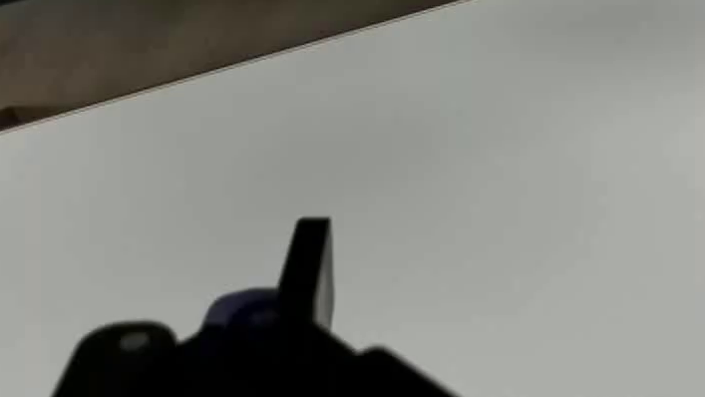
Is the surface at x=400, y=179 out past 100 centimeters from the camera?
No
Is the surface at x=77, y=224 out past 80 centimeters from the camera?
No
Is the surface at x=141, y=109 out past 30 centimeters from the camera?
Yes
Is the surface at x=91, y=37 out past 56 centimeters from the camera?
Yes
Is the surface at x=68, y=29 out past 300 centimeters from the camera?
No
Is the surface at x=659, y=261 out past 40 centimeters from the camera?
Yes
